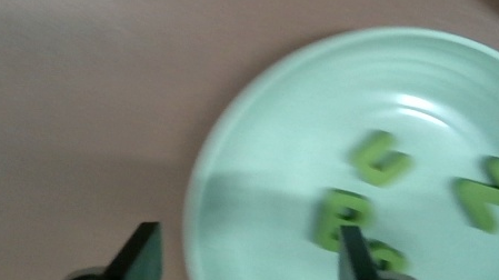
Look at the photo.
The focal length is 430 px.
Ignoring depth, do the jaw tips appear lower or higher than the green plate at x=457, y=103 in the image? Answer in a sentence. The jaw tips are lower in the image.
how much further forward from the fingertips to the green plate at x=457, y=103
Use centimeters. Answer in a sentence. The forward distance from the fingertips along the tool axis to the green plate at x=457, y=103 is 5.6 centimeters.
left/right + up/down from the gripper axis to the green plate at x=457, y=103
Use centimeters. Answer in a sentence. To center the green plate at x=457, y=103 on the tool axis, the gripper moves 10.1 centimeters right and 5.2 centimeters up.
